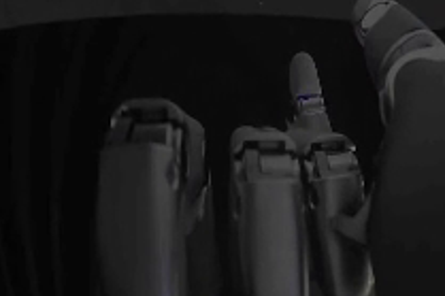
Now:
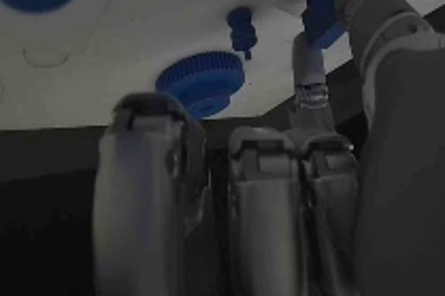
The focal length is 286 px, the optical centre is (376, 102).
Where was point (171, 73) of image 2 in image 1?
out of view
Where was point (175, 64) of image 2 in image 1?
out of view
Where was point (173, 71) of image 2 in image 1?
out of view
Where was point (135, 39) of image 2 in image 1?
out of view
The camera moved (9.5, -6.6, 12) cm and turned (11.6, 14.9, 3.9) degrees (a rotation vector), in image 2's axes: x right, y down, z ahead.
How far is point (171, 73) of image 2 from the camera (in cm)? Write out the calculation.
Same point in image 1: out of view, so can't triangulate
Depth by eye ~ 14.6 cm
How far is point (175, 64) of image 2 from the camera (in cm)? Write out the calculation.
Same point in image 1: out of view, so can't triangulate
Depth by eye ~ 14.8 cm
